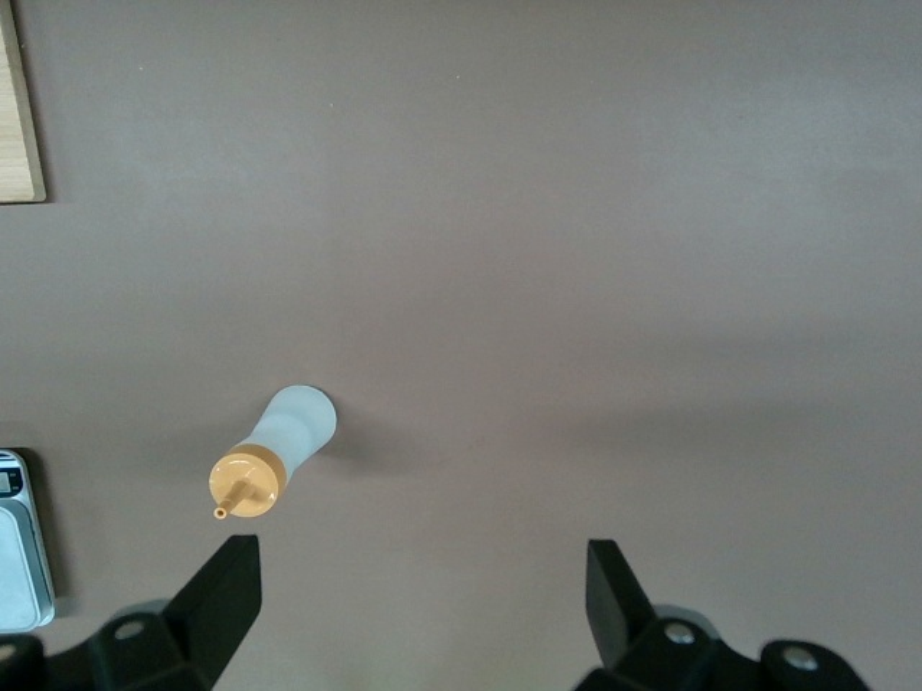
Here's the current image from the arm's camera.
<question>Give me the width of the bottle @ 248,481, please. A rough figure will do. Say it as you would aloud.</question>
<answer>Five centimetres</answer>
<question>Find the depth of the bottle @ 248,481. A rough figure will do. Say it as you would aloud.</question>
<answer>Forty-one centimetres</answer>
